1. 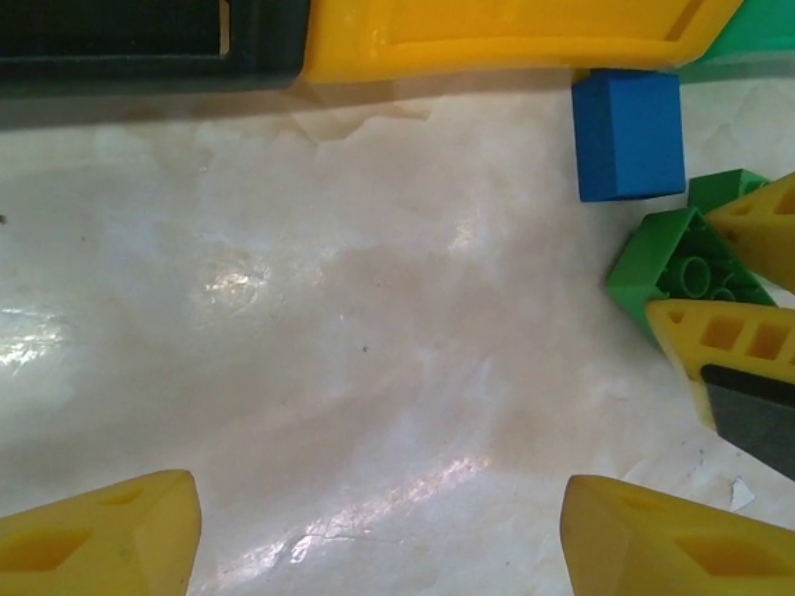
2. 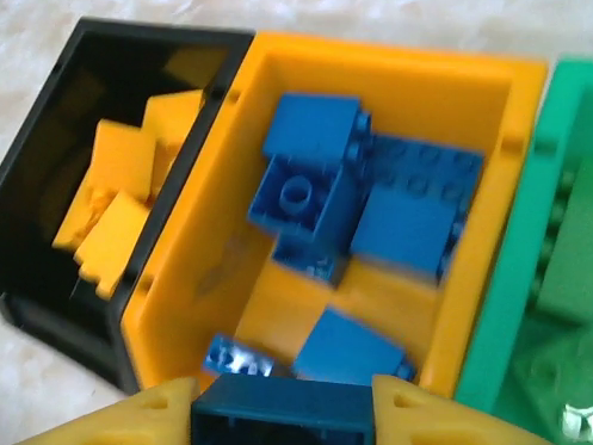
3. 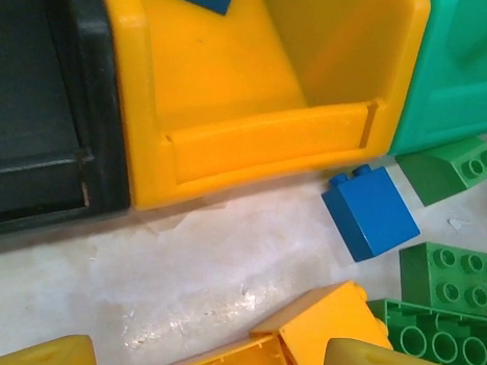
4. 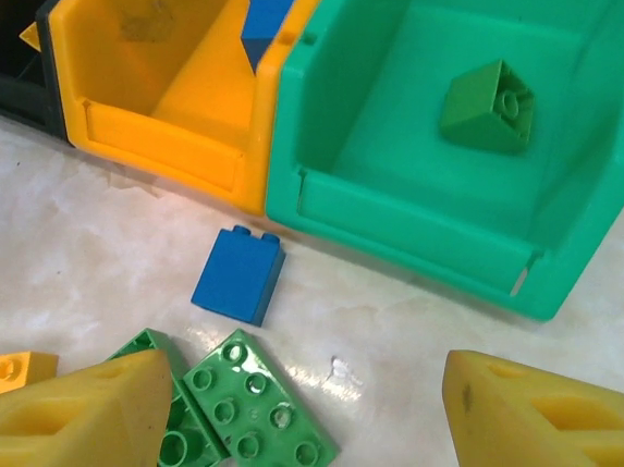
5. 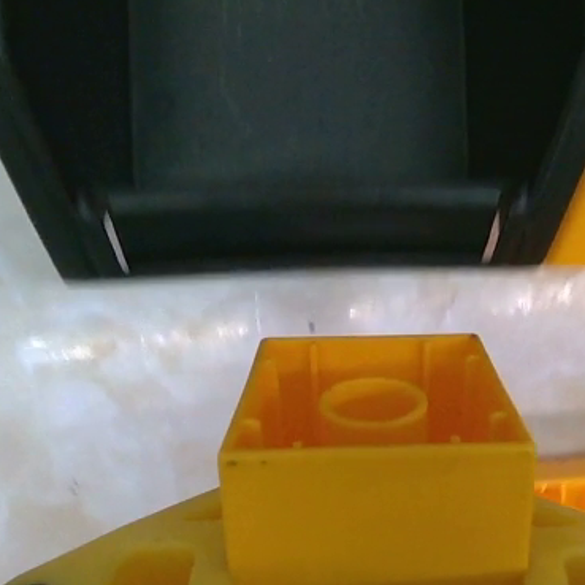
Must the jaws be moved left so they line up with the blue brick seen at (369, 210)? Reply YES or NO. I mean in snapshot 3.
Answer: NO
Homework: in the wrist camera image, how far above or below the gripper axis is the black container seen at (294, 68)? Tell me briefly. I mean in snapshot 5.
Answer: 2.0 inches up in the wrist view.
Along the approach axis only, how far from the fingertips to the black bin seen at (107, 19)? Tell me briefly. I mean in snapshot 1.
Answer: Roughly 1.2 inches ahead of the tips.
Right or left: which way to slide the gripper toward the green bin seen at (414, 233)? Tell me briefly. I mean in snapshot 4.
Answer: Right, judging by the image.
